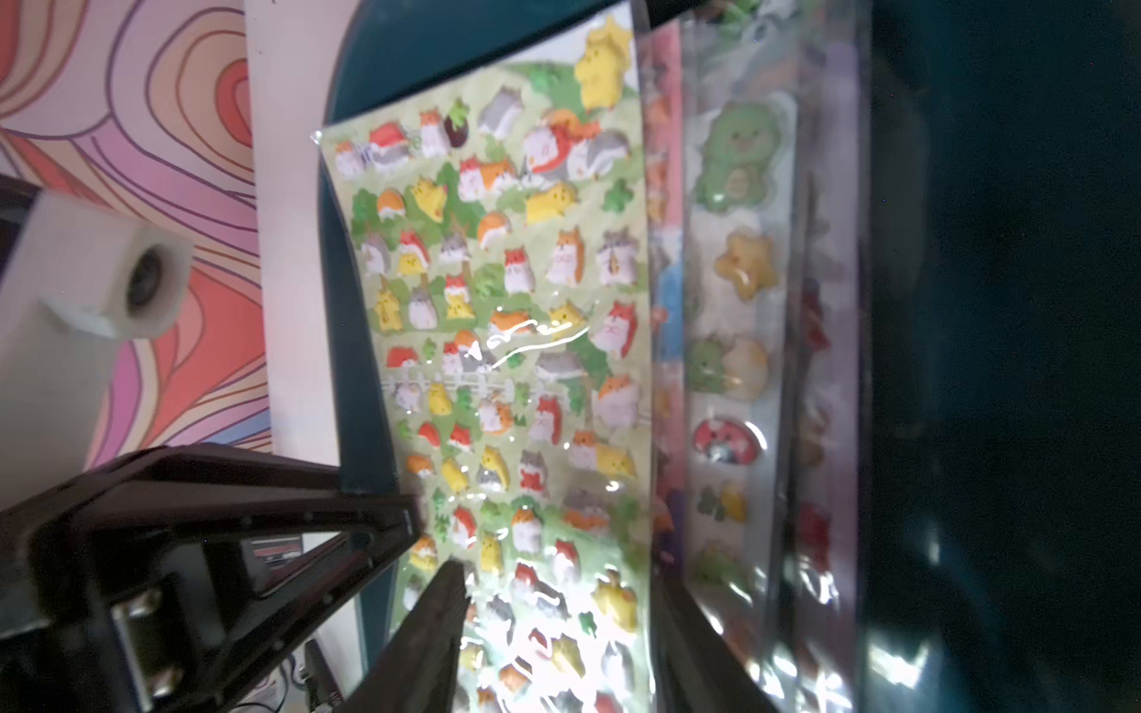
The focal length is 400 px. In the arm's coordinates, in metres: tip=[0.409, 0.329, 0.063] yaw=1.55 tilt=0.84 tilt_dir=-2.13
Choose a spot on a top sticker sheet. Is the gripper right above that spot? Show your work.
Top sticker sheet: at (513, 309)
Where the gripper would land: (605, 550)
Offset right in the picture ≈ -0.024 m
Offset up in the picture ≈ 0.062 m
Picture right, in the arm's axes = (cos(yaw), sin(yaw)) = (cos(1.55), sin(1.55)) = (0.021, 1.000)
Picture up, in the arm's axes = (-sin(yaw), cos(yaw)) = (-1.000, 0.021)
Move = offset right × picture right + offset up × picture up = -0.024 × (0.021, 1.000) + 0.062 × (-1.000, 0.021) = (-0.063, -0.023) m
Target = tip + move = (0.409, 0.329) + (-0.063, -0.023) = (0.346, 0.306) m
Length of the move = √((-0.063)² + (-0.023)²) = 0.067 m
Lined up (within 0.02 m)? 0.067 ≥ 0.02, so no
